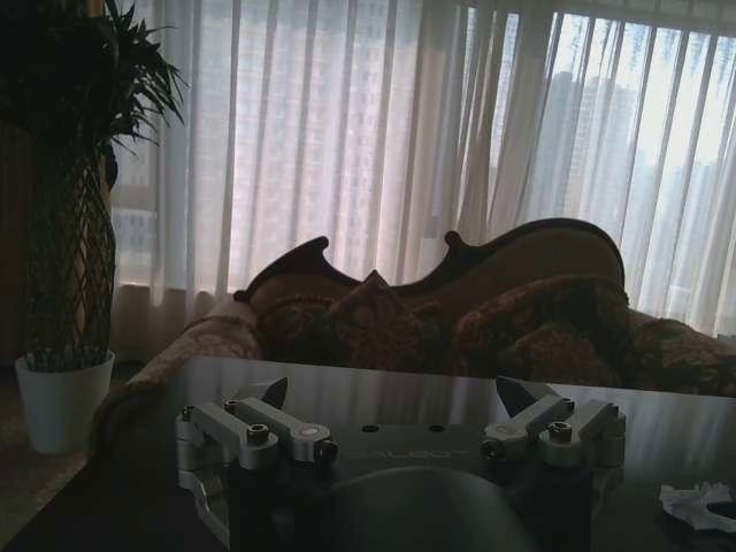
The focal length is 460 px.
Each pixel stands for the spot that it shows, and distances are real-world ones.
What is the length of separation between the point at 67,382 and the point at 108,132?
94.7 centimetres

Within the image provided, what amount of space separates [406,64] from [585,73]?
3.316ft

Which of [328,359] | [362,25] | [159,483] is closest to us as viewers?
[159,483]

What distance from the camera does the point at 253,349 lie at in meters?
1.508

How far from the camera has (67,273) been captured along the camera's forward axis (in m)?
1.725

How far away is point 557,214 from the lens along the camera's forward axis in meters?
2.598

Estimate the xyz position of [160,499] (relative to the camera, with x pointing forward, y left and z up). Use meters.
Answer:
(0.370, 0.172, -0.180)

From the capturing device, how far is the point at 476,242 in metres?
2.557

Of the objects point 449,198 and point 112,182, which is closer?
point 112,182

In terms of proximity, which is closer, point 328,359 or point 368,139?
point 328,359

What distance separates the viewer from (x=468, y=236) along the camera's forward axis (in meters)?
2.564

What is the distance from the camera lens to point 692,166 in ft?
8.640

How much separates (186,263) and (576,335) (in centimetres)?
196.2

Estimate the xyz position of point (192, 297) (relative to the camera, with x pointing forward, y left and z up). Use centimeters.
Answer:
(250.8, 98.0, -9.2)

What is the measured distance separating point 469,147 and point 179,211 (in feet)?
5.313

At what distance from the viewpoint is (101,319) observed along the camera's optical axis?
1786 mm

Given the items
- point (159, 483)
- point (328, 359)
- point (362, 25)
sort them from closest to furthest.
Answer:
point (159, 483)
point (328, 359)
point (362, 25)

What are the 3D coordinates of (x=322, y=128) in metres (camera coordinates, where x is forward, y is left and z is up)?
(2.425, 0.252, 0.816)

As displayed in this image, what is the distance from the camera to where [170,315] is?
255.2cm

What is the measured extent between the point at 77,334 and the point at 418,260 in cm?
167.5

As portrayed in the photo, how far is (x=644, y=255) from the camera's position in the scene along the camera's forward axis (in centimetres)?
268.4

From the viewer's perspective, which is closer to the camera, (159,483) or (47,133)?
(159,483)

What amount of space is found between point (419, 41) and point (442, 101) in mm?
326
